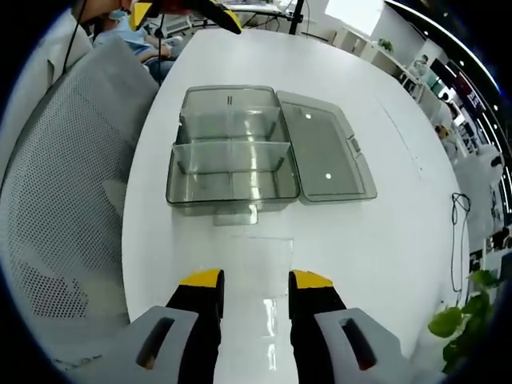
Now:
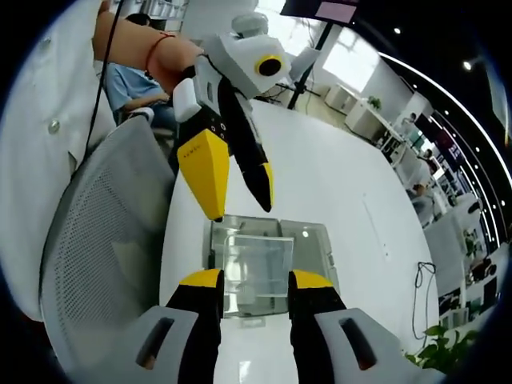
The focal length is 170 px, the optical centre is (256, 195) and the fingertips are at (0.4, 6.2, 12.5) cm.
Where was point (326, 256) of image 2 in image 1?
[347, 140]
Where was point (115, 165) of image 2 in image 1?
[92, 75]
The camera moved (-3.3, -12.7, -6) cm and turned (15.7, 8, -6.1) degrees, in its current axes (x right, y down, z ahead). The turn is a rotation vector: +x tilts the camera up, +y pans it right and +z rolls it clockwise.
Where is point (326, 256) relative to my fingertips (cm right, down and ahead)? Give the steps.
Same point in image 1: (347, 140)
Lens distortion: too large to triangulate
Depth ≈ 30.4 cm
Right of the camera ≈ 13.9 cm
Down from the camera ≈ 12.2 cm
Offset = (right, down, depth) − fingertips = (13.9, 12.2, 30.4) − (0.4, 6.2, 12.5) = (13.5, 6.0, 17.9) cm
Between the fingers? no
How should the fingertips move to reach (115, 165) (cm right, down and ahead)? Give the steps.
Same point in image 1: (92, 75)
Lens distortion: too large to triangulate
Depth ≈ 17.9 cm
Right of the camera ≈ -20.3 cm
Down from the camera ≈ -4.4 cm
Offset = (right, down, depth) − fingertips = (-20.3, -4.4, 17.9) − (0.4, 6.2, 12.5) = (-20.7, -10.6, 5.4) cm
Between the fingers? no
